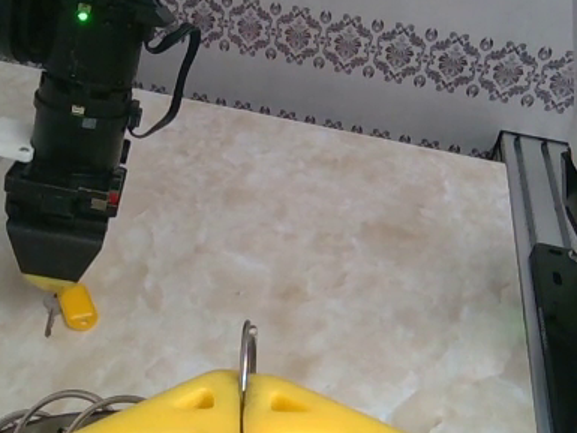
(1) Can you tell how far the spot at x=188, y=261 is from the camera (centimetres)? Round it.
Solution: About 47 cm from the camera.
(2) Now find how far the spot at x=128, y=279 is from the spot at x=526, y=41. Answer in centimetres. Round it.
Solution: Approximately 48 cm.
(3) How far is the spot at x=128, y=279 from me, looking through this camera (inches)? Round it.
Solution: The camera is 17 in from the spot at x=128, y=279.
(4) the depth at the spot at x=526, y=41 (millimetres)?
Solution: Depth: 635 mm.
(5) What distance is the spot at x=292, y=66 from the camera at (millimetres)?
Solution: Around 714 mm.
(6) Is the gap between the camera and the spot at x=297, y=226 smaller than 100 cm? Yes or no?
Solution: yes
